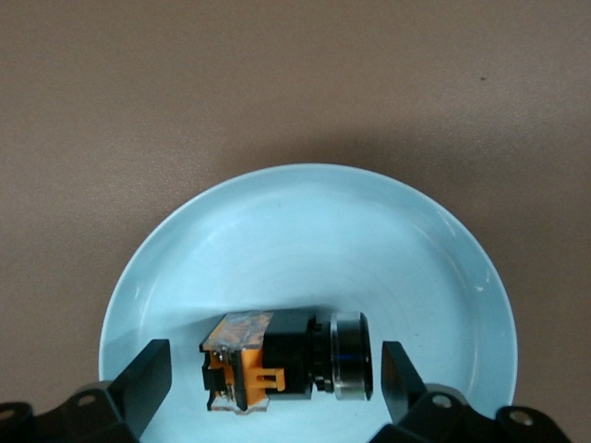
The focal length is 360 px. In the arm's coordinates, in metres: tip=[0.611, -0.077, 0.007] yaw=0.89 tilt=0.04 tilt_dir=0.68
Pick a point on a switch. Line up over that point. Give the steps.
Switch: at (276, 361)
Going straight down, the gripper lands at: (275, 360)
Offset right in the image: about 0.001 m
Offset up in the image: about 0.013 m
Image right, in the arm's axes = (cos(yaw), sin(yaw)) = (cos(0.89), sin(0.89)) = (0.629, 0.777)
Image up, in the arm's axes = (-sin(yaw), cos(yaw)) = (-0.777, 0.629)
Move = offset right * image right + offset up * image up = 0.001 * (0.629, 0.777) + 0.013 * (-0.777, 0.629) = (-0.009, 0.009) m
Target = tip + move = (0.611, -0.077) + (-0.009, 0.009) = (0.602, -0.068) m
Distance to move = sqrt((-0.009)^2 + 0.009^2) = 0.013 m
Lined up before the move (within 0.02 m)? 0.013 < 0.02, so yes
